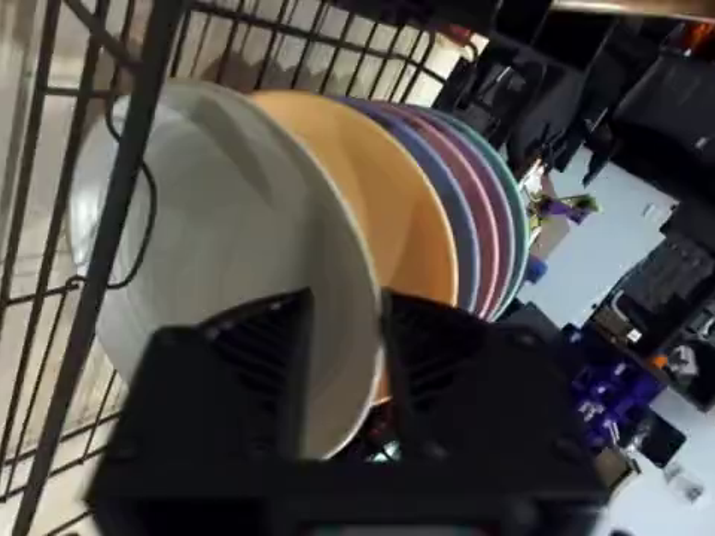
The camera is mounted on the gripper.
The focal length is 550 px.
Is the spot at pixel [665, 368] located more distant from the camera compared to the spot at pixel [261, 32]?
yes
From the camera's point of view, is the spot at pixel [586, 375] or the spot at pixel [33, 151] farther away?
spot at pixel [586, 375]
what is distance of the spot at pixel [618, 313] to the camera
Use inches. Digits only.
142.3
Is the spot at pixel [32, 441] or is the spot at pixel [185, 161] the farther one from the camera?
spot at pixel [32, 441]
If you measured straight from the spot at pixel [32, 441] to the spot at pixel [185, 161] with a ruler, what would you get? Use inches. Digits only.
10.8
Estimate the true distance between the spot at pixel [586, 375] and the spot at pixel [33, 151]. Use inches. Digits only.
149.0
